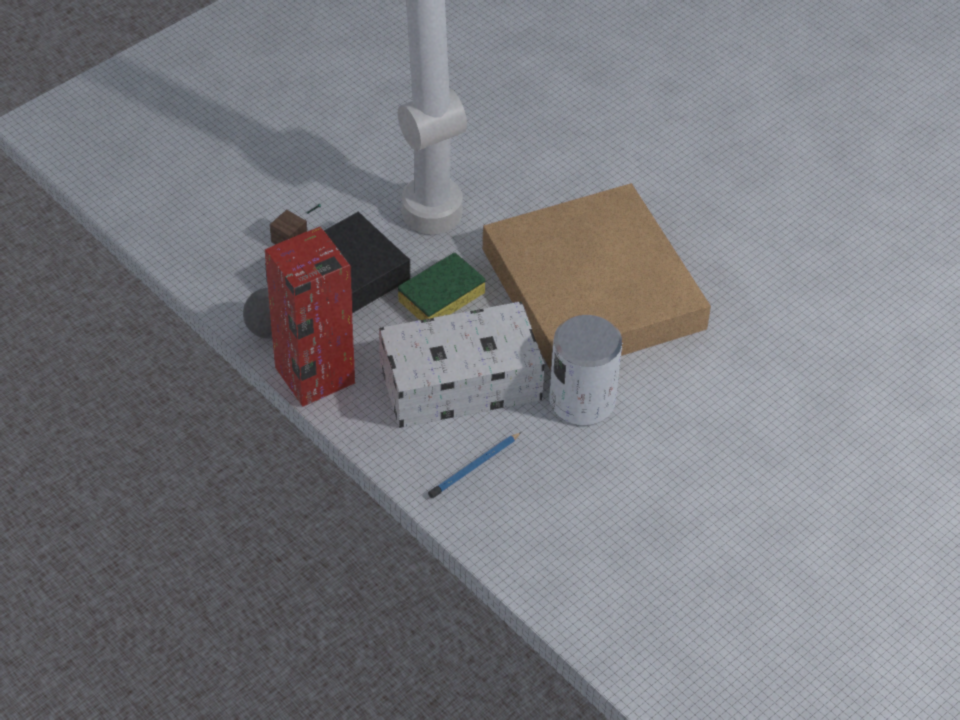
**Question:** How far away does the sponge at (441, 288) sit from the point where this was shot?
1. 234 cm
2. 109 cm
**Answer:** 1

**Question:** Guess how far the point at (326, 220) is from the lens.
1. 455 cm
2. 244 cm
**Answer:** 2

**Question:** Quick one: depth of the point at (314, 283)?
1. 306 cm
2. 641 cm
3. 211 cm
4. 443 cm
**Answer:** 3

**Question:** How far off is the point at (184, 115) from the box at (311, 315)?
1. 25 cm
2. 52 cm
**Answer:** 2

